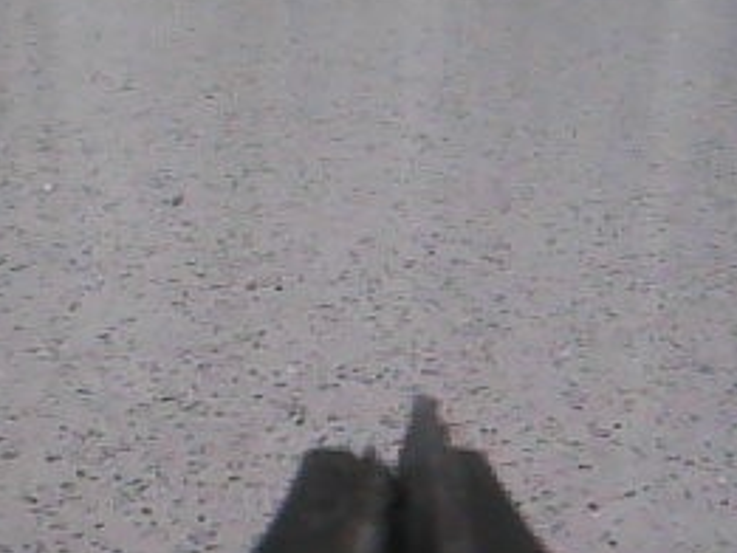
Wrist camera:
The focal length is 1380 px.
From where this photo was taken, how far away is the spot at pixel (x=475, y=534)? Round it. Roughly 10 cm
Depth to the spot at pixel (x=487, y=142), please. Round it. Roughly 46 cm
Tell me the distance from the viewpoint to the spot at pixel (x=704, y=537). Round it. Roughly 27 cm
Are the camera and the spot at pixel (x=385, y=551) separated by more than 6 cm? Yes or no? Yes
What depth would a depth sensor at the camera report for the spot at pixel (x=563, y=475)? Round it. Roughly 28 cm
